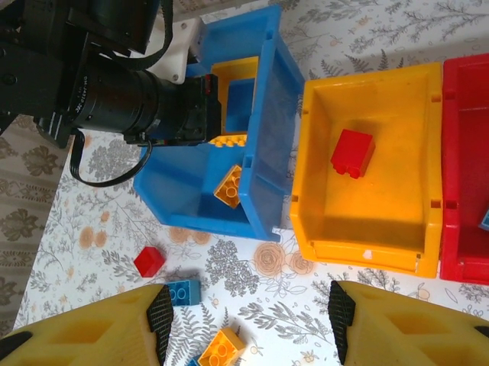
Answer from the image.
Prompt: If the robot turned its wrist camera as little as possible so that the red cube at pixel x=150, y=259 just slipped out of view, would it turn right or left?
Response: Right

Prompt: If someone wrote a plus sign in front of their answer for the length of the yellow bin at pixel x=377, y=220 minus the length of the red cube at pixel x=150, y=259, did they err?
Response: No

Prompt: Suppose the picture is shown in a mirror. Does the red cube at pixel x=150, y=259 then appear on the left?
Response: No

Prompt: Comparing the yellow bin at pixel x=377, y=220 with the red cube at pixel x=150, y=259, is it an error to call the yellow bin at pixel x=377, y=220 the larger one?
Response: No

